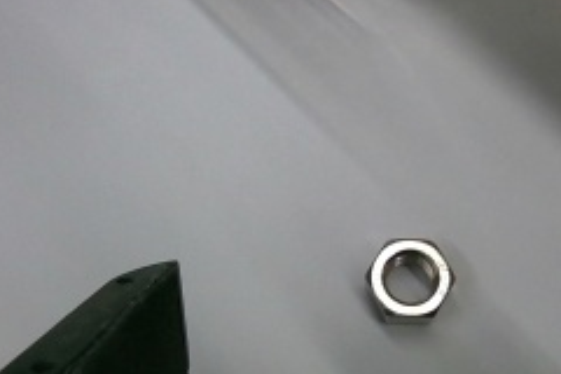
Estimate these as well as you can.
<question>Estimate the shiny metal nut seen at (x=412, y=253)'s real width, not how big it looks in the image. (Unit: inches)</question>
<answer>Approx. 0.9 inches</answer>
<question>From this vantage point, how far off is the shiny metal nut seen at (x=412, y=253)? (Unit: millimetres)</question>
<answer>Approx. 136 millimetres</answer>
